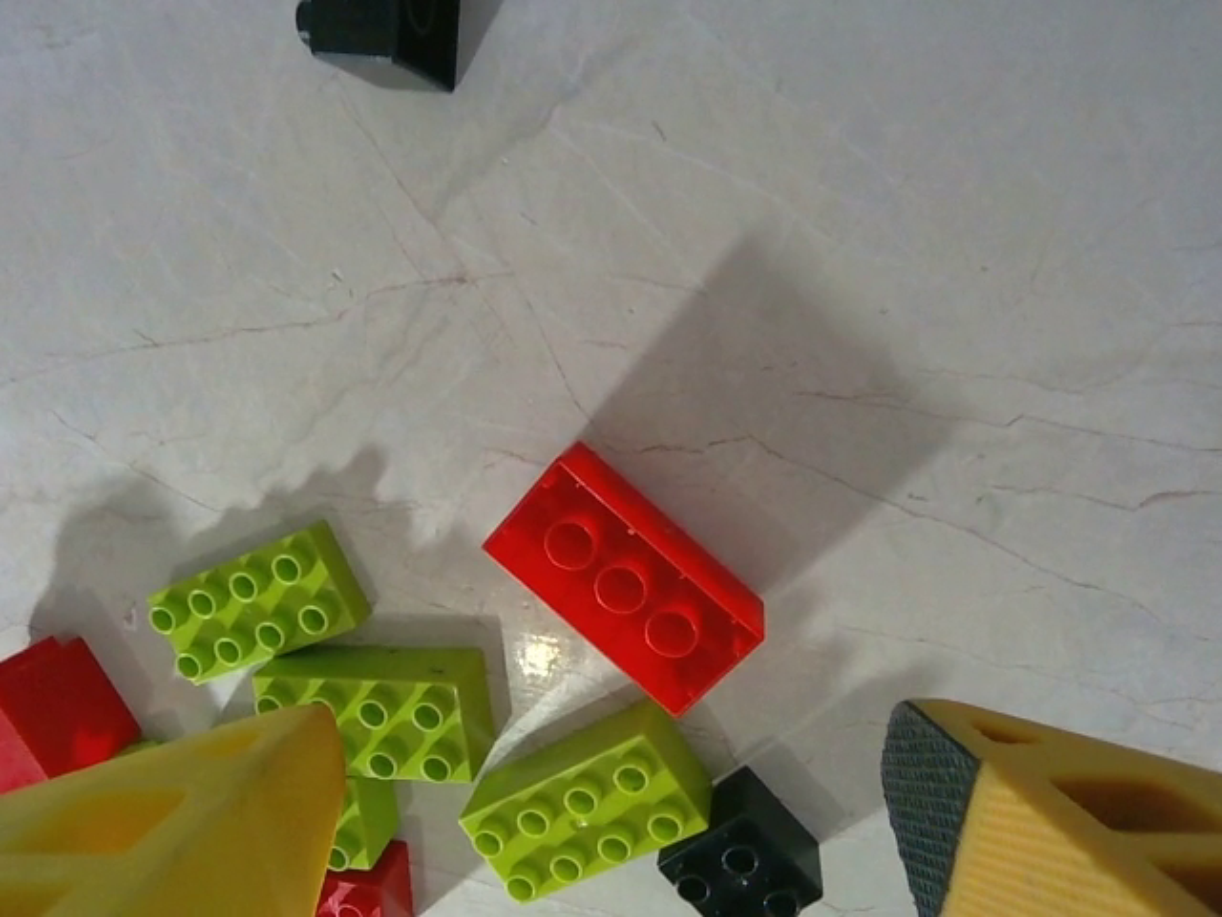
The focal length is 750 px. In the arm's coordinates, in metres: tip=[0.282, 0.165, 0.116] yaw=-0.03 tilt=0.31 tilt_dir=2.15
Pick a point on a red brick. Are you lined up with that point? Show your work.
Red brick: pixel (625, 577)
Spot straight below the gripper: (679, 533)
Gap right in the image ≈ -0.013 m
Gap up in the image ≈ -0.011 m
Image right, in the arm's axes = (cos(yaw), sin(yaw)) = (cos(-0.03), sin(-0.03)) = (1.000, -0.030)
Image up, in the arm's axes = (-sin(yaw), cos(yaw)) = (0.030, 1.000)
Move = gap right * image right + gap up * image up = -0.013 * (1.000, -0.030) + (-0.011) * (0.030, 1.000) = (-0.013, -0.011) m
Target = tip + move = (0.282, 0.165) + (-0.013, -0.011) = (0.269, 0.154) m
Length of the move = sqrt((-0.013)^2 + (-0.011)^2) = 0.017 m
Lined up (within 0.02 m)? 0.017 < 0.02, so yes
